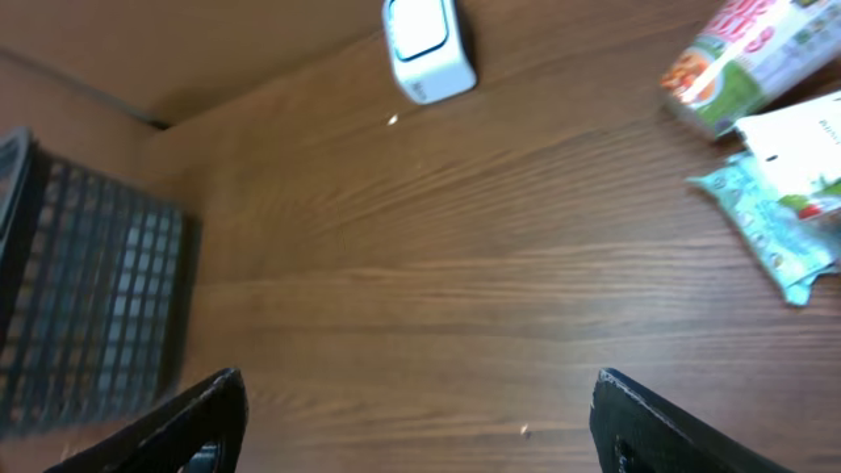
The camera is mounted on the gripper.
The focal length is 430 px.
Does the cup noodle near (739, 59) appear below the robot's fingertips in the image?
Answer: no
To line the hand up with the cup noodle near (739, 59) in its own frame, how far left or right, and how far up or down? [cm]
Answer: 23.7cm right, then 5.9cm up
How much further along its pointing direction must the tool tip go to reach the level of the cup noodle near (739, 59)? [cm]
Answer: around 26.8cm
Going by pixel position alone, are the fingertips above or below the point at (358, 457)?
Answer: above
